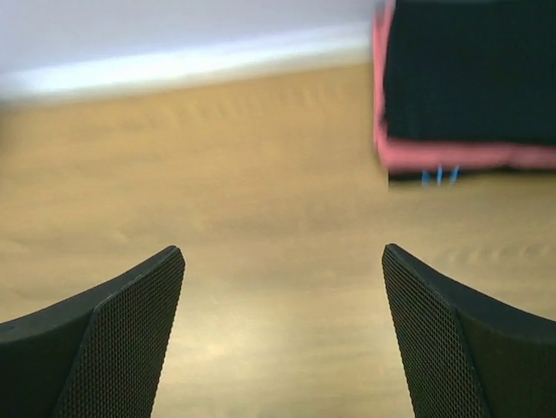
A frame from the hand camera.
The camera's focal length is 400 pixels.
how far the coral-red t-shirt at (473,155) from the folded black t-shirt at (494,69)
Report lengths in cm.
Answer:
10.0 centimeters
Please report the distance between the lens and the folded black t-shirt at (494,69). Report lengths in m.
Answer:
0.417 meters
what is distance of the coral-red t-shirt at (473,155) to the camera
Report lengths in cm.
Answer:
41.1 centimeters
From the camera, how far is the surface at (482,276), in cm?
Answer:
40.3 centimeters
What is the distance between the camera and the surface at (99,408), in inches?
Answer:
3.6 inches
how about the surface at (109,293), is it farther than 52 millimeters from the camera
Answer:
Yep
